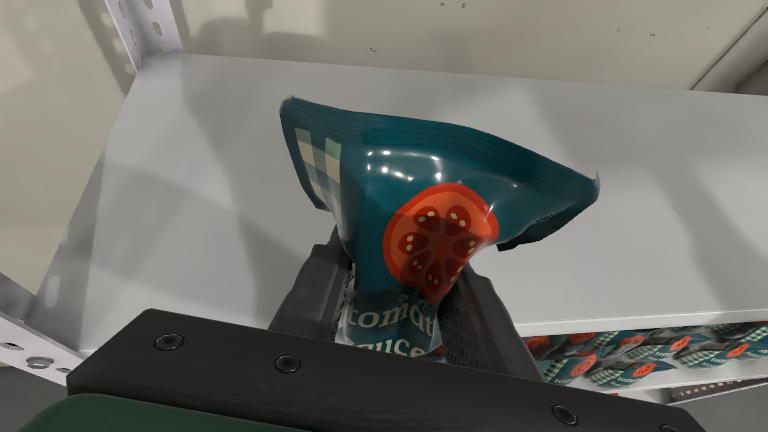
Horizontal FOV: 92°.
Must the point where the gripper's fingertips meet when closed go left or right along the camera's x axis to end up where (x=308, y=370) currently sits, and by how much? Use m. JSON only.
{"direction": "left", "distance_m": 0.019}

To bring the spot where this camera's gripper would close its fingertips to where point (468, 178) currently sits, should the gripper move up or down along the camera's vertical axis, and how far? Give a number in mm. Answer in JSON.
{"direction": "up", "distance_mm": 30}

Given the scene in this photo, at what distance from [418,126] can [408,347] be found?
103mm

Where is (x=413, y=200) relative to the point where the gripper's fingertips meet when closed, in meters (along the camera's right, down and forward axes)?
(0.003, -0.023, -0.069)

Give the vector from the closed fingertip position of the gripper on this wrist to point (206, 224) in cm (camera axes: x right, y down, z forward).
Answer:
(-13.7, -1.2, 8.8)

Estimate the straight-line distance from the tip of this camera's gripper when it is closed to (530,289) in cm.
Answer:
14.9

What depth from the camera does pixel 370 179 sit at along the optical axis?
111 mm

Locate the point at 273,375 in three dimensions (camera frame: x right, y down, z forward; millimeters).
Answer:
(-18, 27, 62)

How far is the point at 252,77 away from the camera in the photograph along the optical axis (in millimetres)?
379

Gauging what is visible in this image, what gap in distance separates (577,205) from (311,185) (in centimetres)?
9.3

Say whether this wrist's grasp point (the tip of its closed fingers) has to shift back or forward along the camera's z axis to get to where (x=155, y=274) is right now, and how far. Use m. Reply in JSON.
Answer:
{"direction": "forward", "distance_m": 0.061}

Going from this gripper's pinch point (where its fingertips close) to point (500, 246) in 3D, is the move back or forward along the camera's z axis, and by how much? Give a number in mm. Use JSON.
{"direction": "back", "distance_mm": 39}

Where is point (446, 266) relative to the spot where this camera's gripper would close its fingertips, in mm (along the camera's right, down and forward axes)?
(16, -1, -57)

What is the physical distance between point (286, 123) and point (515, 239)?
0.093 m

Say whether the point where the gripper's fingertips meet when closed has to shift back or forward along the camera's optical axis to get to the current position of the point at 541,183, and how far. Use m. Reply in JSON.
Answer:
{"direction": "back", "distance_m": 0.074}

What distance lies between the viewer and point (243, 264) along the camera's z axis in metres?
0.259

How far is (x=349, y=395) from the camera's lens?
61 millimetres

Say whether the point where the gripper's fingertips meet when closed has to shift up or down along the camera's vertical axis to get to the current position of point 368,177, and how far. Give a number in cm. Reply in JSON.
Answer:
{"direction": "up", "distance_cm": 3.0}

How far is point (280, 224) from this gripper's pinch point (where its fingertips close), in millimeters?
130

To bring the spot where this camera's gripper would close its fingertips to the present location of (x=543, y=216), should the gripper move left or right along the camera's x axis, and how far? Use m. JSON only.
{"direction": "right", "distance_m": 0.047}
